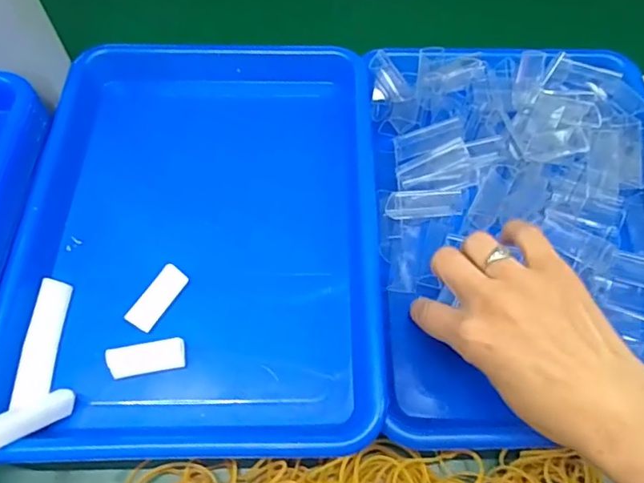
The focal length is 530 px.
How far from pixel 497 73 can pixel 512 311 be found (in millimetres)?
251

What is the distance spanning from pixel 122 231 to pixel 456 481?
29.3 centimetres

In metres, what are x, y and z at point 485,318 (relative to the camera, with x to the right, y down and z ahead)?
(0.087, 0.041, 0.279)

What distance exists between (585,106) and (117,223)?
1.270 ft

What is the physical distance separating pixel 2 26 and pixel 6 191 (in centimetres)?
12.4

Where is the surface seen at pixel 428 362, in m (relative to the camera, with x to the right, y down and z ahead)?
(0.072, 0.081, 0.354)

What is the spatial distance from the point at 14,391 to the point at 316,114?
297mm

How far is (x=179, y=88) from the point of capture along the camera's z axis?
0.46 metres

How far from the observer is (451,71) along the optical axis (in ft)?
1.46

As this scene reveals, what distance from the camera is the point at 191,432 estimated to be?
0.33 metres

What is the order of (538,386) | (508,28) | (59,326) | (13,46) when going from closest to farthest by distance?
(538,386) < (59,326) < (13,46) < (508,28)

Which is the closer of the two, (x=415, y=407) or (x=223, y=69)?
(x=415, y=407)

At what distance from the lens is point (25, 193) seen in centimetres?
37.6

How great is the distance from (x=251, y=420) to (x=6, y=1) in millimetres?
335

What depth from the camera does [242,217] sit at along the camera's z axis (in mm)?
432

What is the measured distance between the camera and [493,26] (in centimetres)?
115.1

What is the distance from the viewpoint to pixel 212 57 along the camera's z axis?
1.507ft

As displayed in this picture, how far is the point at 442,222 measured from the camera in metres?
0.39

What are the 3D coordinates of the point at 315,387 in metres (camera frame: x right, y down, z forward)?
(-0.004, 0.093, 0.341)

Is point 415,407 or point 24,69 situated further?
point 24,69

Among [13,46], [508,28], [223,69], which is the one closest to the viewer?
[13,46]

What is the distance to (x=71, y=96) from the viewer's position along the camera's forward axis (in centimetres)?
43.6

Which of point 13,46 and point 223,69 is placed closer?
point 13,46
